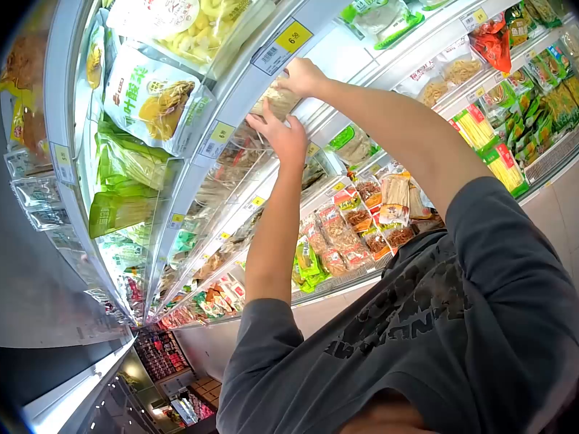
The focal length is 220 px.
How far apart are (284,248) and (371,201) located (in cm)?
65.5

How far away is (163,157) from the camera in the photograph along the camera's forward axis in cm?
35.3

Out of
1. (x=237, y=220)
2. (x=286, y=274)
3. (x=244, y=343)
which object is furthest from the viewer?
(x=237, y=220)

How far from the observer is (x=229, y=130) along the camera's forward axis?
317 mm

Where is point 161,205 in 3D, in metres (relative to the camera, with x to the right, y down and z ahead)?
(-0.314, -0.028, 0.475)

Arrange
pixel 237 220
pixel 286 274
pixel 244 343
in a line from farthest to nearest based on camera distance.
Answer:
pixel 237 220 → pixel 286 274 → pixel 244 343

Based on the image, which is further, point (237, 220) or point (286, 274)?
point (237, 220)

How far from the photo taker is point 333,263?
1.115 metres

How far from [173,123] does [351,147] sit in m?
0.579

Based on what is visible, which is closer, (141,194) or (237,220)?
(141,194)

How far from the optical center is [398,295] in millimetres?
293

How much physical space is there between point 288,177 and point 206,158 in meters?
0.157

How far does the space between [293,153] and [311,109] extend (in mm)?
137

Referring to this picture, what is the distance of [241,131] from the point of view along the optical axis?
478mm

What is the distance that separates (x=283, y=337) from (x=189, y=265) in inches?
40.96

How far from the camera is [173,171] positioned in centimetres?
38.8

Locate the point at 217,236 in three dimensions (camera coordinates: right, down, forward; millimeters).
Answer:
(-289, 77, 853)

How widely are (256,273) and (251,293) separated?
35 millimetres

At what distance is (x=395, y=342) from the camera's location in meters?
0.176

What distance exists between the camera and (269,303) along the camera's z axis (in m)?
0.316

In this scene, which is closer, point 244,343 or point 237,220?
point 244,343

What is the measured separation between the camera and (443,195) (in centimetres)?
17.9

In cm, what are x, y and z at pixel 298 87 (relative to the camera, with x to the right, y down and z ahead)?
(1.3, -23.4, 35.3)
